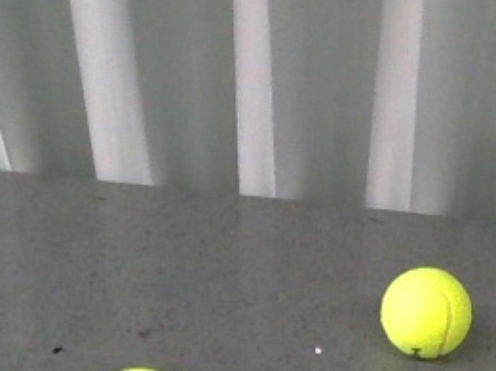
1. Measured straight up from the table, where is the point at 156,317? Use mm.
It's 0 millimeters up.
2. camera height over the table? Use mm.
The camera is at 343 millimeters.
